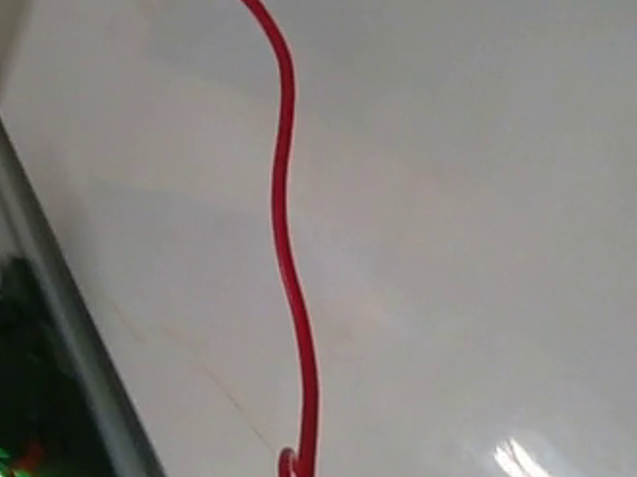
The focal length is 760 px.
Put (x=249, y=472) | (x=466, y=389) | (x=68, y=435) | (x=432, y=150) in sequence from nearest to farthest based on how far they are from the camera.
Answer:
(x=466, y=389) → (x=432, y=150) → (x=249, y=472) → (x=68, y=435)

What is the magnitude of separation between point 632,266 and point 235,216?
166mm

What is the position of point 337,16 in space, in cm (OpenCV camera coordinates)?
(0.7, -8.1, 28.2)

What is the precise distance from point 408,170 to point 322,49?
7.0 cm

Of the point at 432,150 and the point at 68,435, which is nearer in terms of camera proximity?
the point at 432,150

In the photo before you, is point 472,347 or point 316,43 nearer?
point 472,347

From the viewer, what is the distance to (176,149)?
0.354m

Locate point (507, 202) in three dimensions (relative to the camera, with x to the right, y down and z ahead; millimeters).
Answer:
(52, -9, 212)

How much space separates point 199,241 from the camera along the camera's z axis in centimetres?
32.5

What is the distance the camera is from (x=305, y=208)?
0.904 feet

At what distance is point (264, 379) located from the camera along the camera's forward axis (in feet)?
0.903

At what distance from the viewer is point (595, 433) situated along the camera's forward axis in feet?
0.592

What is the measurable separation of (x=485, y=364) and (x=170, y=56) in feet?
0.785

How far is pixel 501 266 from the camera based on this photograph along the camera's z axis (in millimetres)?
209

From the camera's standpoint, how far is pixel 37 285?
44.0 centimetres

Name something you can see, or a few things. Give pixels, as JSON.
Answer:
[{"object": "red cable", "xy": [283, 210]}]

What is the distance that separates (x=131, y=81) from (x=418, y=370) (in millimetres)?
251

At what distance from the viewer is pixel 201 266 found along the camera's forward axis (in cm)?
32.1
